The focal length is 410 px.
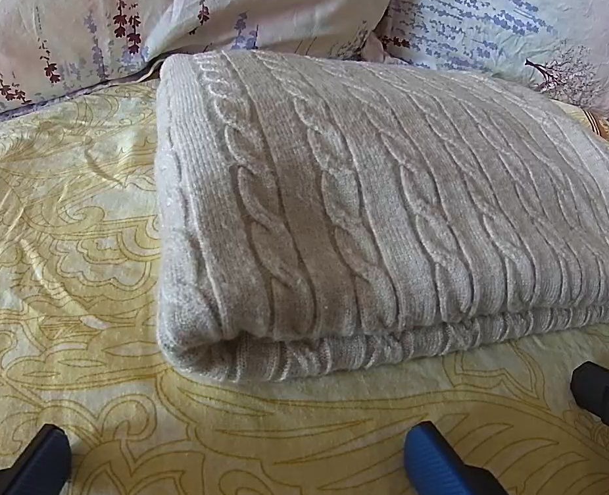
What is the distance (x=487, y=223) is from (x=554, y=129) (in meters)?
0.117

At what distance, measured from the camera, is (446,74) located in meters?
0.233

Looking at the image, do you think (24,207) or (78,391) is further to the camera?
(24,207)

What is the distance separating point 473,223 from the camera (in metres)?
0.128

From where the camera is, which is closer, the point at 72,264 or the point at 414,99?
the point at 72,264

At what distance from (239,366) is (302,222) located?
46 mm

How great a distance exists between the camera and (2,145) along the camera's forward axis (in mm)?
216

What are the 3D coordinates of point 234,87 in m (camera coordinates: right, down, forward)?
(-0.025, -0.063, 0.146)

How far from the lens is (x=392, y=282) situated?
11.5cm

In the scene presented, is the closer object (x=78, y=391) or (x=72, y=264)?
(x=78, y=391)

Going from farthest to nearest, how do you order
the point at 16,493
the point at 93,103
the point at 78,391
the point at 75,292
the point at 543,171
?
the point at 93,103 > the point at 543,171 > the point at 75,292 > the point at 78,391 > the point at 16,493

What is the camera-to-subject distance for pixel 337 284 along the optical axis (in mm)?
109

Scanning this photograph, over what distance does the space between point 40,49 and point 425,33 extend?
34.3 cm

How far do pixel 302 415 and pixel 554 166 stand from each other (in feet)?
0.526

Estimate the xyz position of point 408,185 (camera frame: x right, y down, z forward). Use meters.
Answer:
(0.035, -0.021, 0.131)

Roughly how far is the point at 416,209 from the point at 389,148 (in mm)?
25

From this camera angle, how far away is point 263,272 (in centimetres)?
10.2

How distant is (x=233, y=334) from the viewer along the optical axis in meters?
0.096

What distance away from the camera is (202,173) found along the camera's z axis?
0.115 metres

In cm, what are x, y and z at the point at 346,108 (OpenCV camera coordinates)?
(1.7, -5.4, 14.9)

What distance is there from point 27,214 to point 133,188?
0.057 m

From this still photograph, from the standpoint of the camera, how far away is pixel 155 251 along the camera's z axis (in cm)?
15.6

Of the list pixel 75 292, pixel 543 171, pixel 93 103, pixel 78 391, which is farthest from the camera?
pixel 93 103
